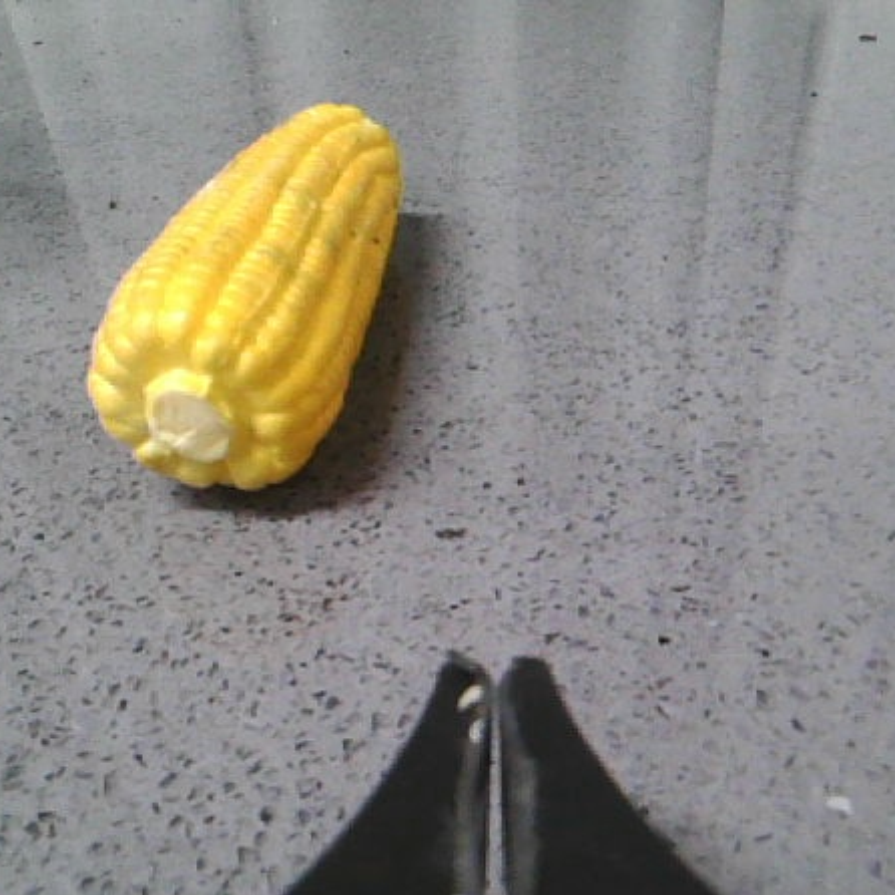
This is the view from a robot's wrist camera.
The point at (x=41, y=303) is 0.0in above the work surface.
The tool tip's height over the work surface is 1.6in.
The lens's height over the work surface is 5.4in.
